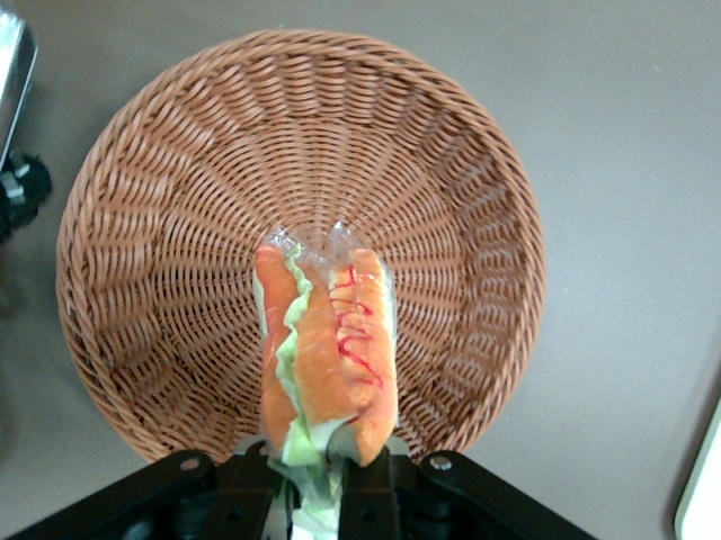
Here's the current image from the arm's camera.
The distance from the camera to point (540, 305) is 28.6 cm.
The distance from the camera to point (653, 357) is 37.1 cm.
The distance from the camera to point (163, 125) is 25.3 cm.
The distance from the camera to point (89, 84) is 28.3 cm.
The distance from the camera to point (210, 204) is 28.8 cm.
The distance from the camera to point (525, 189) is 27.8 cm.
